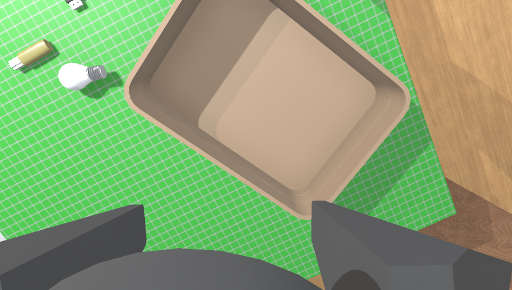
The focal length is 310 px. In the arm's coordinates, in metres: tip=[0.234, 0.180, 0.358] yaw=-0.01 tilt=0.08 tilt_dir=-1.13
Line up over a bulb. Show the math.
Bulb: at (80, 75)
Where the gripper would land: (236, 109)
Offset right in the picture ~ -0.189 m
Offset up in the picture ~ 0.050 m
Picture right, in the arm's axes = (cos(yaw), sin(yaw)) = (cos(-0.01), sin(-0.01)) = (1.000, -0.010)
Picture up, in the arm's axes = (-sin(yaw), cos(yaw)) = (0.010, 1.000)
Move = offset right * picture right + offset up * picture up = -0.189 * (1.000, -0.010) + 0.050 * (0.010, 1.000) = (-0.189, 0.052) m
Target = tip + move = (0.234, 0.180) + (-0.189, 0.052) = (0.045, 0.232) m
Length of the move = sqrt((-0.189)**2 + 0.052**2) = 0.196 m
Lined up before the move (within 0.02 m)? 0.196 >= 0.02, so no
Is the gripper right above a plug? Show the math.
Plug: at (31, 54)
Where the gripper would land: (236, 109)
Offset right in the picture ~ -0.251 m
Offset up in the picture ~ 0.075 m
Picture right, in the arm's axes = (cos(yaw), sin(yaw)) = (cos(-0.01), sin(-0.01)) = (1.000, -0.010)
Picture up, in the arm's axes = (-sin(yaw), cos(yaw)) = (0.010, 1.000)
Move = offset right * picture right + offset up * picture up = -0.251 * (1.000, -0.010) + 0.075 * (0.010, 1.000) = (-0.250, 0.078) m
Target = tip + move = (0.234, 0.180) + (-0.250, 0.078) = (-0.016, 0.258) m
Length of the move = sqrt((-0.250)**2 + 0.078**2) = 0.262 m
Lined up (within 0.02 m)? 0.262 >= 0.02, so no
